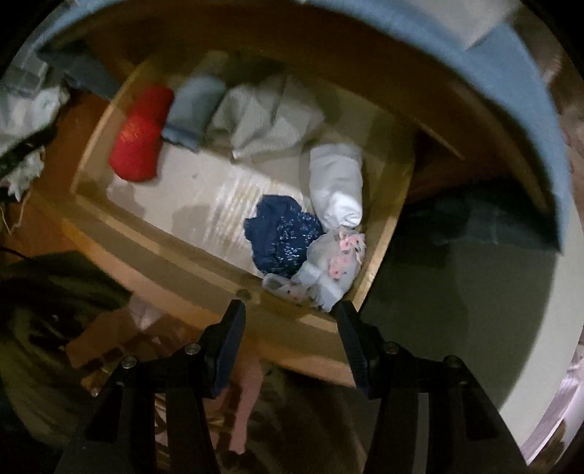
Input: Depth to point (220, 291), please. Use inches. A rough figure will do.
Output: About 7 in
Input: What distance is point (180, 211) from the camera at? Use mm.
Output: About 248 mm
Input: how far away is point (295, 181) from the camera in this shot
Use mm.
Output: About 254 mm
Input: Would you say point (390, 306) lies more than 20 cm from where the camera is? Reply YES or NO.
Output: YES
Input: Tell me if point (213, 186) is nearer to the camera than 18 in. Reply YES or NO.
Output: YES
